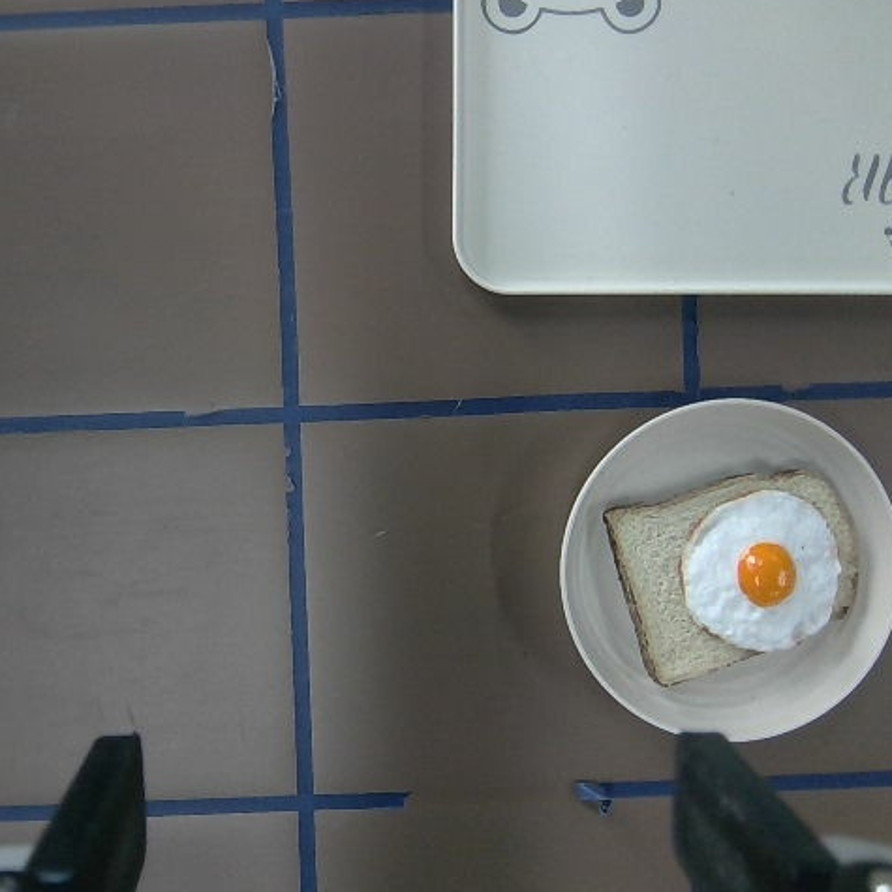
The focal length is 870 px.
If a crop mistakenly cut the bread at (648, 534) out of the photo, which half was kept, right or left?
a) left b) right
a
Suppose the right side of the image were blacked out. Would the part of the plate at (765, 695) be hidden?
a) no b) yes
b
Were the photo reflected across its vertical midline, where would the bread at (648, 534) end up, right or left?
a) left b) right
a
